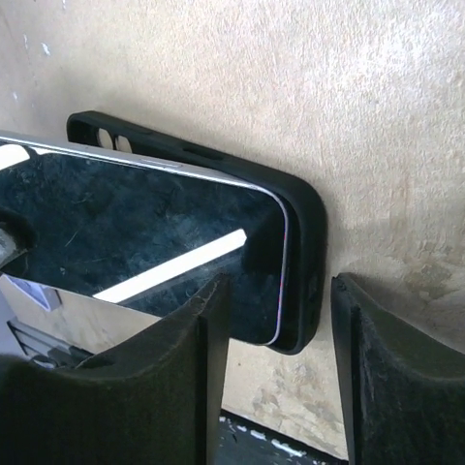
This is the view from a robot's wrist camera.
The black phone case at pixel <304, 223> is located 0.025 meters from the end effector's fingertips.
